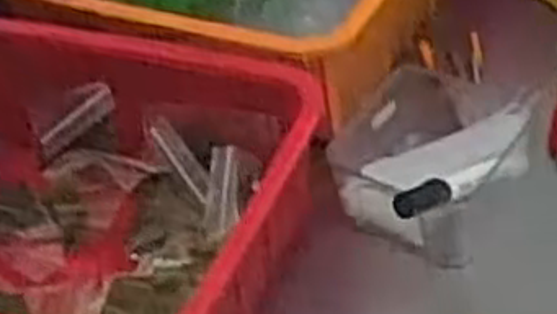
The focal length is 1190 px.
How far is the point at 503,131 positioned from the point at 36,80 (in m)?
0.306

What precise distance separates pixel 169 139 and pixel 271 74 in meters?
0.086

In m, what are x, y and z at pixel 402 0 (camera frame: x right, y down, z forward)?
(0.082, -0.103, 0.790)

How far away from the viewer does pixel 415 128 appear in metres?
0.780

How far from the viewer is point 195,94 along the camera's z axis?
760 mm

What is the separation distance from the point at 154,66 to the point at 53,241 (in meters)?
0.133

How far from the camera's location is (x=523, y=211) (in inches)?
29.35

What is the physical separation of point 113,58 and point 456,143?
22.7 centimetres

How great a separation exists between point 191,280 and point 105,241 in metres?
0.097

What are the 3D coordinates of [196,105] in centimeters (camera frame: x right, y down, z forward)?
(-5.2, -3.3, 76.0)

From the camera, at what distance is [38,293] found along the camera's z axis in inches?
29.40

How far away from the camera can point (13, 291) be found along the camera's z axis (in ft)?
2.525

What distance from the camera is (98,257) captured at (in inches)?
30.10

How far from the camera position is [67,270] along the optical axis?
0.770 metres

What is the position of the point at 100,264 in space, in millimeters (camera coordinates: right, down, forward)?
(-113, 68, 763)

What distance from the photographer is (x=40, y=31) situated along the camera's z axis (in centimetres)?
79.0

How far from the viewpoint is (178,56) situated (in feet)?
2.503

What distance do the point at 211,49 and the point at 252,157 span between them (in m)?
0.073
